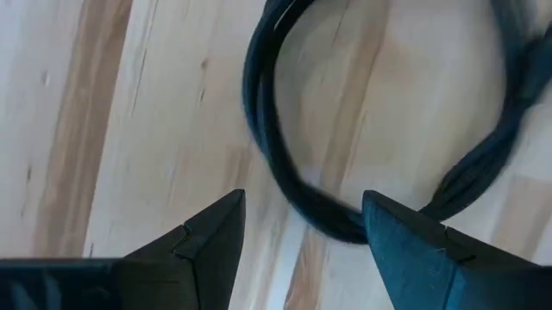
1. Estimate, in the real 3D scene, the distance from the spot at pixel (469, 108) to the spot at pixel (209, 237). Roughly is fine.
Approximately 13cm.
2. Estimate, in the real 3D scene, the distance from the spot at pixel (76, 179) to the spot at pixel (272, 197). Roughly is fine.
Approximately 8cm.
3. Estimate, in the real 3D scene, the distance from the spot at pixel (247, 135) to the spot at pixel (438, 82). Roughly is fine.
Approximately 9cm.
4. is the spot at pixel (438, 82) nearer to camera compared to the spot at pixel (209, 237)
No
